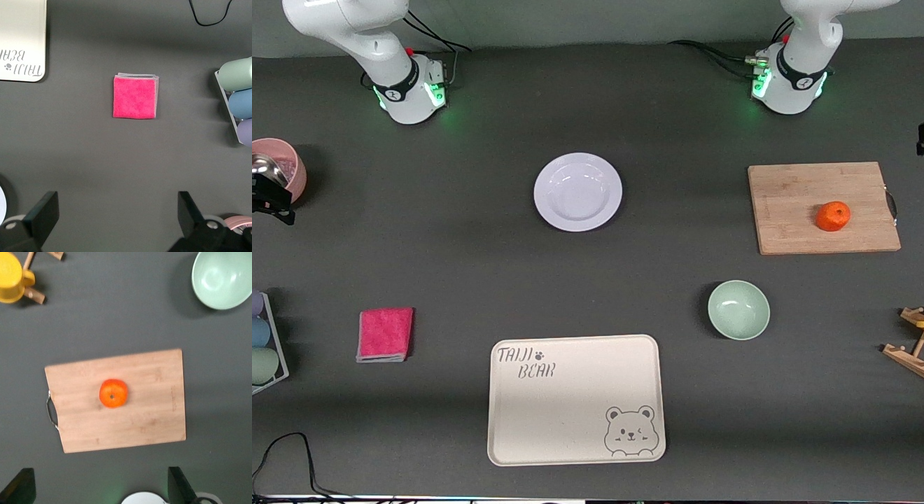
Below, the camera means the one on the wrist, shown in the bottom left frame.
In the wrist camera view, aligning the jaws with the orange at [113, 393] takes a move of 0.004 m to the right and 0.037 m up.
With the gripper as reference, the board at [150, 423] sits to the right.
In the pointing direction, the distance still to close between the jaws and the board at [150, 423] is 0.425 m.
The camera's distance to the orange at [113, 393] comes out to 0.510 m.
